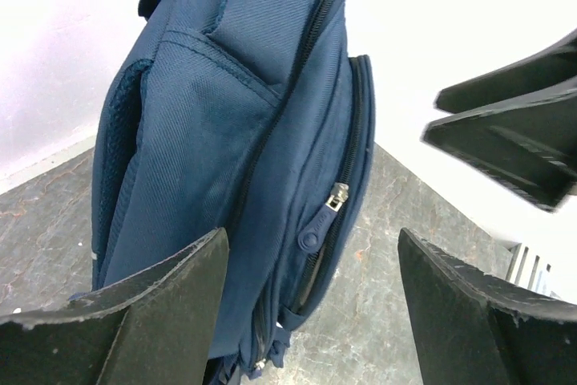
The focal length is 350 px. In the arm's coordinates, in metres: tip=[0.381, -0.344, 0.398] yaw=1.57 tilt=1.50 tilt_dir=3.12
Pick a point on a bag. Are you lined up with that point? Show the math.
Bag: pixel (236, 140)
Spot straight below the gripper: (281, 285)
Offset right in the image ≈ -0.039 m
Offset up in the image ≈ 0.052 m
Image right, in the arm's axes = (cos(yaw), sin(yaw)) = (cos(1.57), sin(1.57)) = (0.001, 1.000)
Image up, in the arm's axes = (-sin(yaw), cos(yaw)) = (-1.000, 0.001)
Move = offset right × image right + offset up × image up = -0.039 × (0.001, 1.000) + 0.052 × (-1.000, 0.001) = (-0.052, -0.039) m
New position = tip + move = (0.381, -0.344) + (-0.052, -0.039) = (0.329, -0.383) m
Length of the move = √((-0.052)² + (-0.039)²) = 0.065 m
Lined up (within 0.02 m)? 0.065 ≥ 0.02, so no
